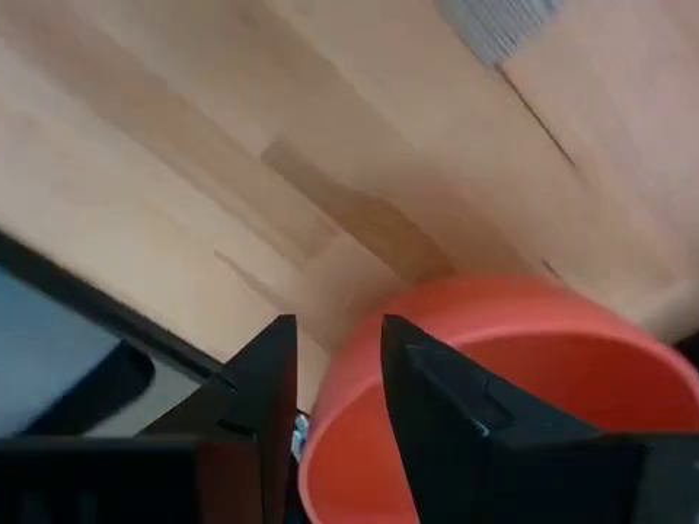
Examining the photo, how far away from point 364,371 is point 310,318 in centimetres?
7.0

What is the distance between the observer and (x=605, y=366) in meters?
0.20

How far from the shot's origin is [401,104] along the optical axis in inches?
6.81

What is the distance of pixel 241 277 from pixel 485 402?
0.15 m

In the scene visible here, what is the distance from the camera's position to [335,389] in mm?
161

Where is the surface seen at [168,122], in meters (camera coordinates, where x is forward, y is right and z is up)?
(0.167, -0.066, 0.051)

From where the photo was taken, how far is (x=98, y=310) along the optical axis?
20.6 cm

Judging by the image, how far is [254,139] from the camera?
174 millimetres

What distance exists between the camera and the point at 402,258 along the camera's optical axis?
20.9cm

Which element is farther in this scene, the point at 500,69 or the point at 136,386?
the point at 136,386

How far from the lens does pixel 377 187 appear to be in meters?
0.19

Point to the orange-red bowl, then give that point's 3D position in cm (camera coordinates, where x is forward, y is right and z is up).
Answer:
(581, 376), at (21.0, 9.8, -4.9)

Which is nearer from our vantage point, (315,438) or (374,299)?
(315,438)

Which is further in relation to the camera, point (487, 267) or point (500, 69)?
point (487, 267)

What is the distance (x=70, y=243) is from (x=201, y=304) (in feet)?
0.20

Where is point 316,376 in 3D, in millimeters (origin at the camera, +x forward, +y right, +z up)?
(243, -17, -59)

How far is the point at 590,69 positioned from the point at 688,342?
15.4 centimetres

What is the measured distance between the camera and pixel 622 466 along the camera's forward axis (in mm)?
41
